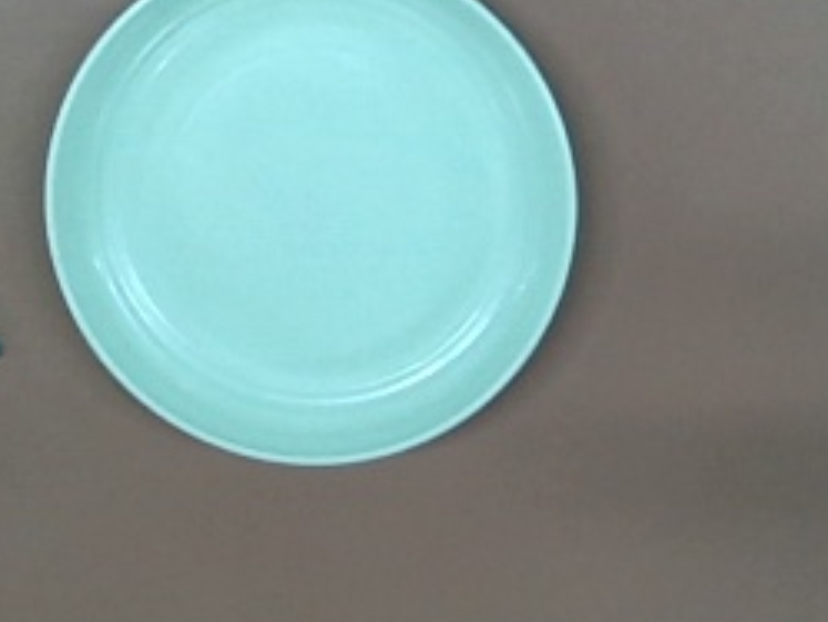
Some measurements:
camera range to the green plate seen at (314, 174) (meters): 0.498
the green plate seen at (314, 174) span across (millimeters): 198
